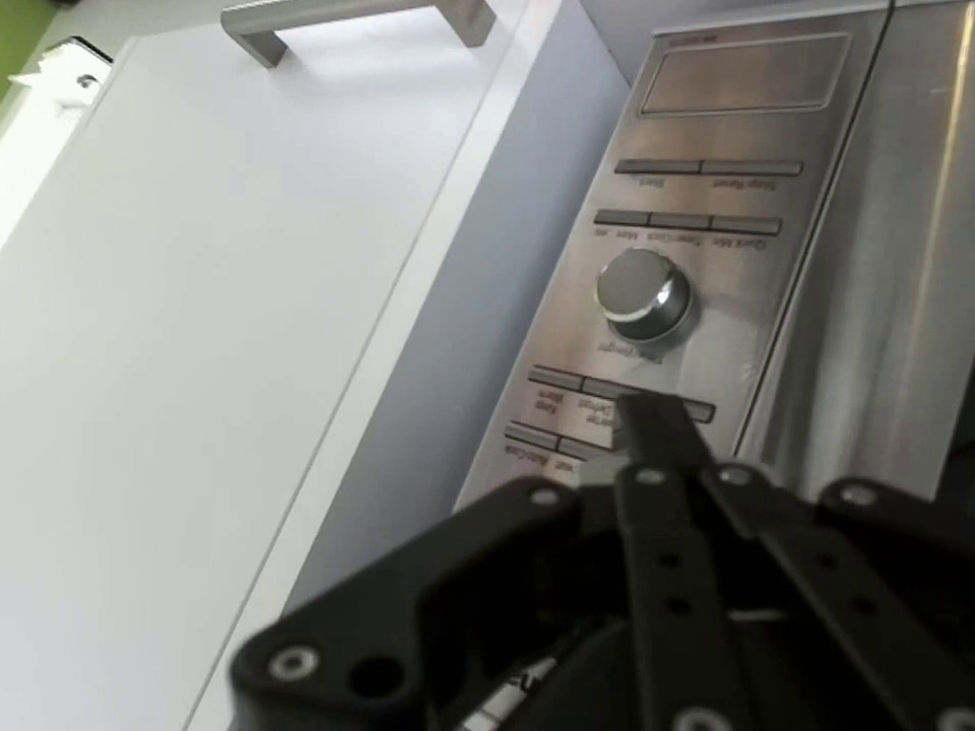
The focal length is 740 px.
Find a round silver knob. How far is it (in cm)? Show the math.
Position in the image: (641, 290)
Opposite edges: (609, 263), (677, 331)
Span in the image = sqrt((677 - 609)**2 + (331 - 263)**2) = 96 px
Real span ~ 3.1 cm
Depth = focal length * real span / span in the image = 740 * 3.1 / 96 = 23.9 cm
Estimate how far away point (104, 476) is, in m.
0.357
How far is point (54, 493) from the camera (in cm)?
37.2
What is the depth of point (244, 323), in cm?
35.1
